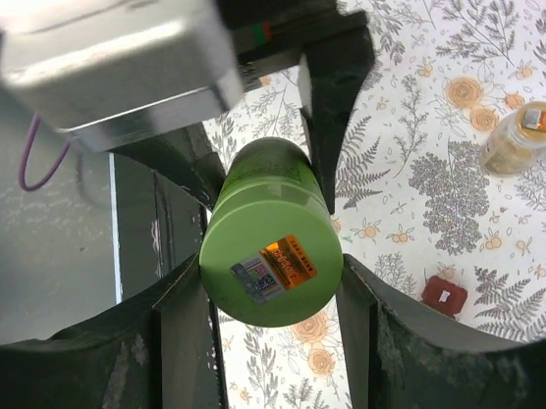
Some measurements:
(1) Depth-wise, which is further back, the small pale bottle @ <523, 135> or the surface at <301, 287>?
Solution: small pale bottle @ <523, 135>
(2) Distance of the lid @ <268, 281> from the lens in cm?
Solution: 13.6
(3) Could you work out the distance between the lid @ <268, 281> and the small pale bottle @ <523, 135> in cm?
Solution: 31.6
(4) Is the surface at <420, 259> more than 70 cm from where the picture was taken? True or false?
Solution: False.
